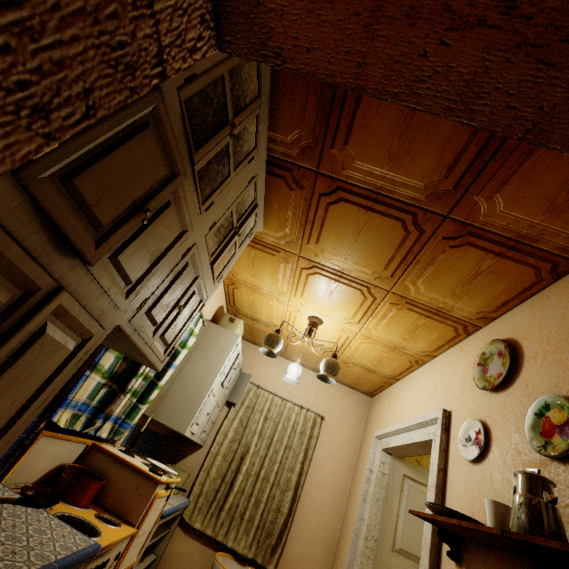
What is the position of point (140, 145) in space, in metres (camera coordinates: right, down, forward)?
(-0.42, -0.41, 0.83)

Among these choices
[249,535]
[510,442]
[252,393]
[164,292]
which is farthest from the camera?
[252,393]

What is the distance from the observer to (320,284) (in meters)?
2.71

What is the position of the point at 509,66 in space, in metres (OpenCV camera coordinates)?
(0.45, -0.43, 0.56)

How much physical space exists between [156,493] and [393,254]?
2.37m

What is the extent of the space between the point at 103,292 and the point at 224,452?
3500 mm

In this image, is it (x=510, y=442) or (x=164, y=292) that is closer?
(x=164, y=292)

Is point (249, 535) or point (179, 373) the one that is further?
point (249, 535)

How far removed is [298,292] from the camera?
9.75 feet

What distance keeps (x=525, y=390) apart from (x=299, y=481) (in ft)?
9.68

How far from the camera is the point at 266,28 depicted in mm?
677

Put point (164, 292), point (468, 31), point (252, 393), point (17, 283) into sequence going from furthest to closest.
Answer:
point (252, 393) > point (164, 292) > point (17, 283) > point (468, 31)

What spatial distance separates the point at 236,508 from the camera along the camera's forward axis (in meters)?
3.40

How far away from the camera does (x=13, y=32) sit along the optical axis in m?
0.37

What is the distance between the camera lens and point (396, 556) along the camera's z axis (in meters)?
2.72

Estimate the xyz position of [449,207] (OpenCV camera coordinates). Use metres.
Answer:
(0.96, -0.45, 1.66)

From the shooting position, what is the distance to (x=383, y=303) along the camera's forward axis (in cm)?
255

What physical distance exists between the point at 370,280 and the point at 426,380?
131 cm

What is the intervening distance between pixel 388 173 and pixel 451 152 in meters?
0.32

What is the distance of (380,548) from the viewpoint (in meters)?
2.73

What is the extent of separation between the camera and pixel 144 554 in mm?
2850

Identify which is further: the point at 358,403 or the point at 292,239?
the point at 358,403

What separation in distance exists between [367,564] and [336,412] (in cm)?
169
